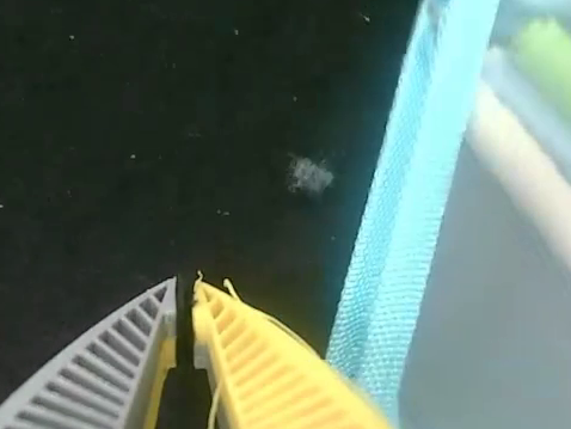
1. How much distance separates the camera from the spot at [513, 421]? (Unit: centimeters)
About 13.9 cm.
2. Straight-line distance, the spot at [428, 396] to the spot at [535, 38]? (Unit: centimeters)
About 9.8 cm.
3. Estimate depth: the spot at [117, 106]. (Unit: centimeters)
About 14.2 cm.
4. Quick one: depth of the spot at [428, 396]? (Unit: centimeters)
About 13.9 cm.
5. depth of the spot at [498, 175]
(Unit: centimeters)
About 14.8 cm.
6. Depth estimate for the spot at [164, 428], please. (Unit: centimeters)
About 13.3 cm.
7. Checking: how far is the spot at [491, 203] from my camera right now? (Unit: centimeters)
About 14.6 cm.
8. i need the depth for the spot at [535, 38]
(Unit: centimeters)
About 15.2 cm.
